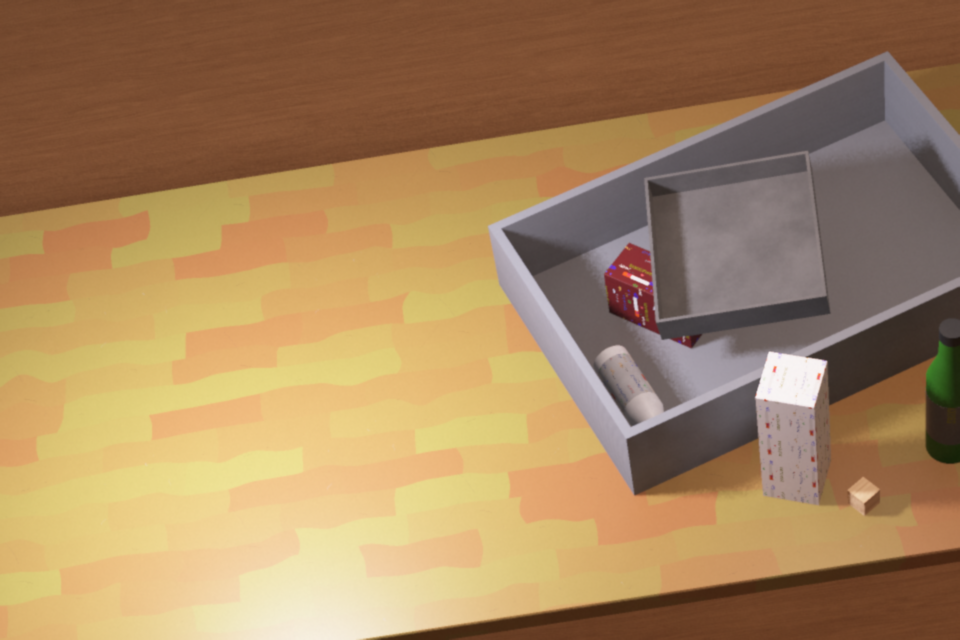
[INFO] range the spot at pixel (x=405, y=373) to the tray at pixel (x=735, y=246): 0.46 m
[INFO] spatial distance the cube at pixel (x=863, y=496) to the box at pixel (x=794, y=428): 0.15 m
[INFO] range to the box at pixel (x=794, y=428): 3.04 m
[INFO] the cube at pixel (x=863, y=496) range from camera: 3.12 m
[INFO] camera depth of the bottle at pixel (x=627, y=385): 3.24 m
